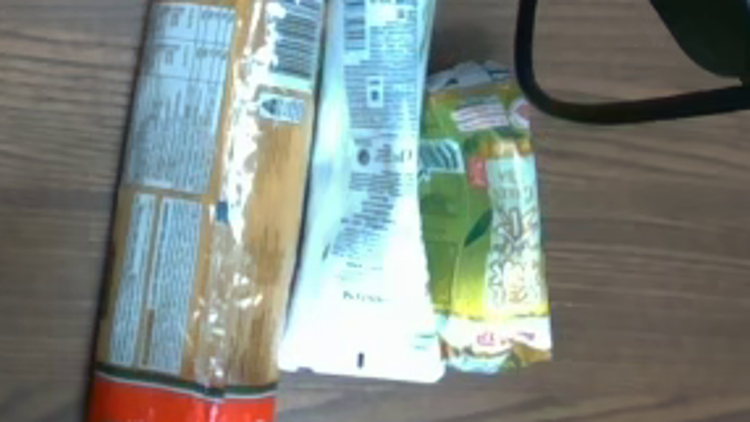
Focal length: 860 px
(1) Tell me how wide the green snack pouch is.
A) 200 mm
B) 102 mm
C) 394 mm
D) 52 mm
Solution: D) 52 mm
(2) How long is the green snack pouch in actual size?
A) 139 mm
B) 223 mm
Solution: A) 139 mm
